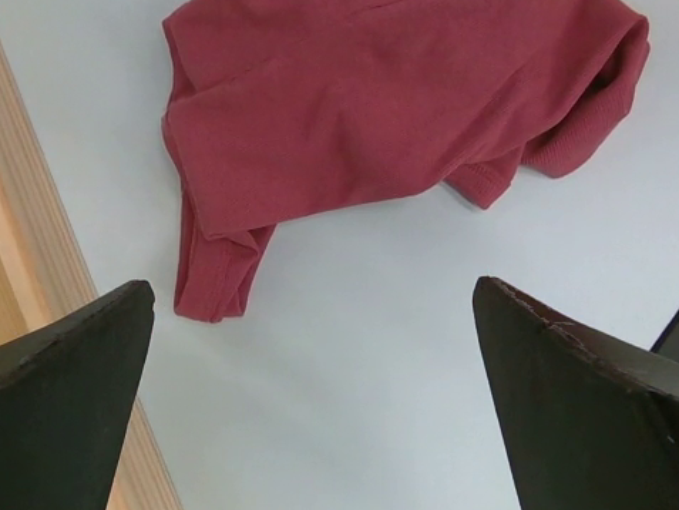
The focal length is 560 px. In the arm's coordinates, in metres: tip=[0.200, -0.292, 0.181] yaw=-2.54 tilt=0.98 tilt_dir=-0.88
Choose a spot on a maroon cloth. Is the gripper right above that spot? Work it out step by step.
Maroon cloth: at (387, 43)
Spot straight below the gripper: (354, 282)
Offset right in the picture ~ 0.021 m
Offset up in the picture ~ 0.112 m
Picture right, in the arm's axes = (cos(yaw), sin(yaw)) = (cos(-2.54), sin(-2.54)) = (-0.824, -0.566)
Picture up, in the arm's axes = (-sin(yaw), cos(yaw)) = (0.566, -0.824)
Move = offset right * picture right + offset up * picture up = 0.021 * (-0.824, -0.566) + 0.112 * (0.566, -0.824) = (0.046, -0.104) m
New position = tip + move = (0.200, -0.292) + (0.046, -0.104) = (0.246, -0.396) m
Distance to move = sqrt(0.046**2 + (-0.104)**2) = 0.114 m
Lined up (within 0.02 m)? 0.114 >= 0.02, so no
